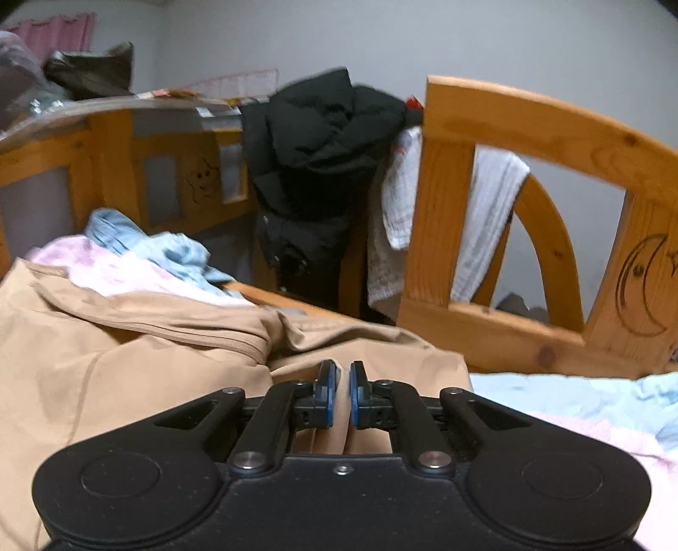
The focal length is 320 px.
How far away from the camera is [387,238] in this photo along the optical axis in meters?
0.693

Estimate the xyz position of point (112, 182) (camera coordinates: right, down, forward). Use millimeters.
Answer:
(-392, -186, 413)

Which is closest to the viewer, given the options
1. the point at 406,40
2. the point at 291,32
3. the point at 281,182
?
the point at 281,182

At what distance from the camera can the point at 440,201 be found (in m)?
0.252

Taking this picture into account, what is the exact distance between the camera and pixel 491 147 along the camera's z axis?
0.214 meters

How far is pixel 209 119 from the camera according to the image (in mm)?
646

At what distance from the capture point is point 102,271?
0.301m

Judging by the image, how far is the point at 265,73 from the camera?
1.896 metres

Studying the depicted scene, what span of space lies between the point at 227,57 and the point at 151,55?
1.136 metres

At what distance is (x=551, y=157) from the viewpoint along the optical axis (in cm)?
19.4

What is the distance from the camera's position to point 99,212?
39.2cm

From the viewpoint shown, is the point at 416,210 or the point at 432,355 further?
the point at 416,210

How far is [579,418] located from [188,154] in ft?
2.577

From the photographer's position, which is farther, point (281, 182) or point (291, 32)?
point (291, 32)

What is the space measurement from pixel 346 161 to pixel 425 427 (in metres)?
0.539

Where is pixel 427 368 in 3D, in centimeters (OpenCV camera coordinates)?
(6.0, 5.4, 21.3)

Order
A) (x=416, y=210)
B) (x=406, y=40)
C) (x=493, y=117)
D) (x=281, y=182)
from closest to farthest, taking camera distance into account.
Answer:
(x=493, y=117)
(x=416, y=210)
(x=281, y=182)
(x=406, y=40)

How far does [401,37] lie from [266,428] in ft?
6.891

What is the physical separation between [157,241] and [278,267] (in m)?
0.334

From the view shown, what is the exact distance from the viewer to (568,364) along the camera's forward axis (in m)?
0.247

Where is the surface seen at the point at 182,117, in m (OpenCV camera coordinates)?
(-0.352, -0.381, 0.555)

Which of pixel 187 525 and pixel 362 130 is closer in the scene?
pixel 187 525

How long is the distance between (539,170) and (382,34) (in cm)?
124.3
